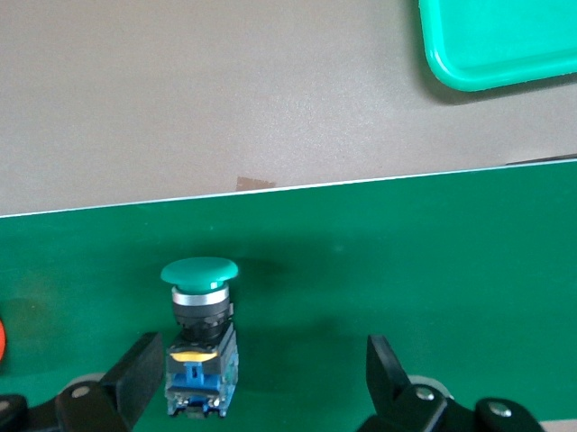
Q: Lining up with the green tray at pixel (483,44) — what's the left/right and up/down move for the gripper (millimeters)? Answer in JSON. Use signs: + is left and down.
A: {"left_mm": -150, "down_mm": -173}
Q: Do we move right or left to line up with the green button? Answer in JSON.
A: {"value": "left"}
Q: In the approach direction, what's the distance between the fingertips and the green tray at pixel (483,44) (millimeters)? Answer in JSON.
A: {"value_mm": 103}
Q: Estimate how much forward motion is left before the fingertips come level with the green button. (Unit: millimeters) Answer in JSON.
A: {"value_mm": 12}
